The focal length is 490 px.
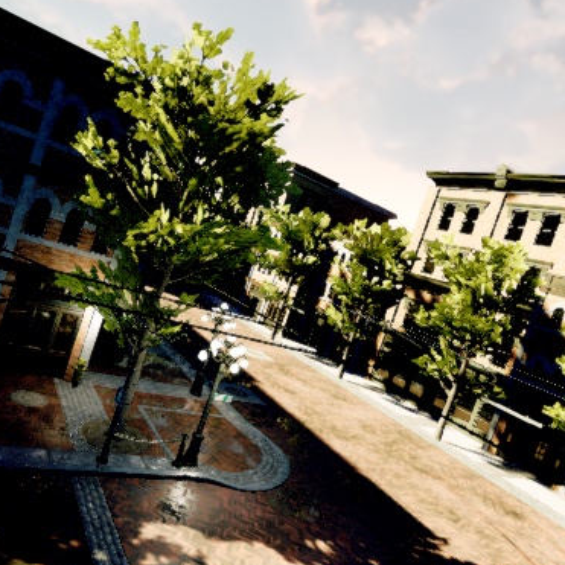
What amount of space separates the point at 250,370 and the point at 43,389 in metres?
12.9

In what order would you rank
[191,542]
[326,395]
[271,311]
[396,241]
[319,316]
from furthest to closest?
1. [271,311]
2. [319,316]
3. [396,241]
4. [326,395]
5. [191,542]

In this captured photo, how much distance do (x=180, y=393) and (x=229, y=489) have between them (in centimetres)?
611

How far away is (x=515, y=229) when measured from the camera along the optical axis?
94.2ft

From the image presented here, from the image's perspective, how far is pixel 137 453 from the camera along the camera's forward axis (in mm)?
12455

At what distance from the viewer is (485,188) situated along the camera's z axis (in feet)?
101

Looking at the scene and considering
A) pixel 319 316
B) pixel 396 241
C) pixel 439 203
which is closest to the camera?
pixel 396 241

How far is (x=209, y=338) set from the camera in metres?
30.3

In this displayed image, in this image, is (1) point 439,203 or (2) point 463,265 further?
(1) point 439,203

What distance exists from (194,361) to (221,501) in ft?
40.4

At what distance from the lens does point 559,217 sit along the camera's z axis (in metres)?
26.9

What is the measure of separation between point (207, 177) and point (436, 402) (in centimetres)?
2378

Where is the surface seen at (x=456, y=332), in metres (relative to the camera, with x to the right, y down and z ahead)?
(8.44, 2.46, 24.27)

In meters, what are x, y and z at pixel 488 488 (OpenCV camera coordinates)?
(8.38, 8.42, 20.37)

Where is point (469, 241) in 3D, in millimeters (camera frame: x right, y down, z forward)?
(11508, -2545, 30706)

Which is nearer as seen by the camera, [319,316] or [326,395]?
[326,395]

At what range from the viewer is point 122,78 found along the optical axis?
1017cm

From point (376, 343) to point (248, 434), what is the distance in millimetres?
19375

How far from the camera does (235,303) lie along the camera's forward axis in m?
48.9

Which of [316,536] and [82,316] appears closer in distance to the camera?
[316,536]

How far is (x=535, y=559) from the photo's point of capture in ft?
49.7

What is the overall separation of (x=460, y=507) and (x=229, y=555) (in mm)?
10470

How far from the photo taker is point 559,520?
19051mm
